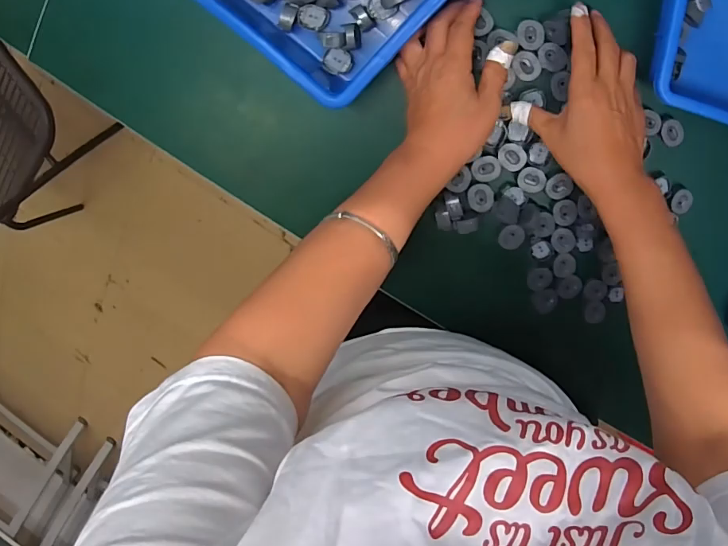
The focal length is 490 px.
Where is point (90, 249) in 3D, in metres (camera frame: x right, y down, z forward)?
(-0.966, -0.075, 1.543)

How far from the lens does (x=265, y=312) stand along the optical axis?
319 millimetres

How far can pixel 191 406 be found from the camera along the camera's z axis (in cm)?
26.7

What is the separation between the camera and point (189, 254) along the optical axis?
143.5 cm

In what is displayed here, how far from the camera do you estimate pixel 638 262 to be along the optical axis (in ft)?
1.055

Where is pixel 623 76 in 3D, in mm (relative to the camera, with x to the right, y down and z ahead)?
(213, -164, 345)

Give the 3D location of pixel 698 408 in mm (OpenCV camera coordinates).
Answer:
(228, 96, 273)

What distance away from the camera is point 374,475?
20.7cm

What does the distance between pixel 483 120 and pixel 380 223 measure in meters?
0.117

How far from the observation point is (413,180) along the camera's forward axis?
37.0 centimetres

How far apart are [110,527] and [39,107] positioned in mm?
1014

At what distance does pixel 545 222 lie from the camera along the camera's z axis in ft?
1.537

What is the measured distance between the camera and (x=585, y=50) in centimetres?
34.0

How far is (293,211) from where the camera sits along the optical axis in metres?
0.518

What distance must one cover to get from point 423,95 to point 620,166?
169 millimetres

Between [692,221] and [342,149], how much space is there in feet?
1.264
